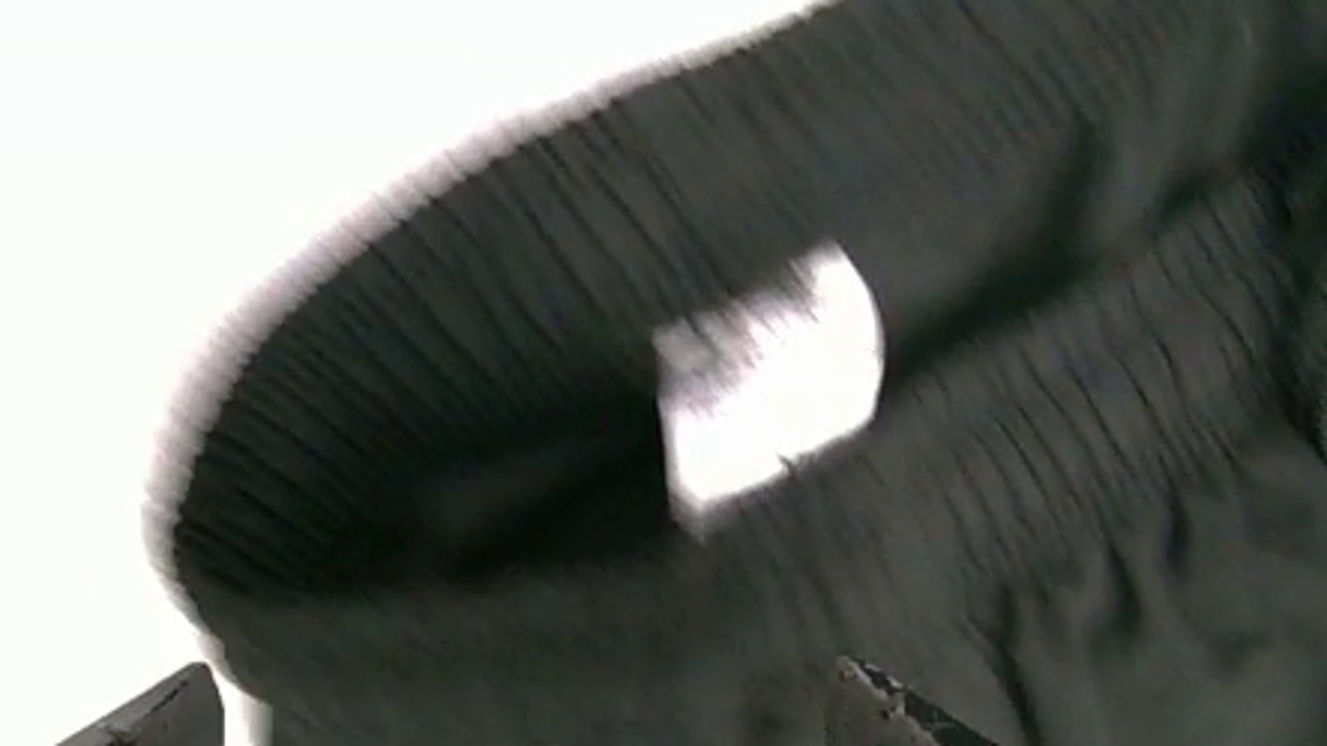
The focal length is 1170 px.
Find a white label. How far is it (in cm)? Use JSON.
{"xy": [774, 375], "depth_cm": 19.8}
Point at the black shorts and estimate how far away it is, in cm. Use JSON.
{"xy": [1139, 151], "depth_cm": 20.1}
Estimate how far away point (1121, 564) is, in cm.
21.2
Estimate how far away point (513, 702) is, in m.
0.199
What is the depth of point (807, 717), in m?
0.206
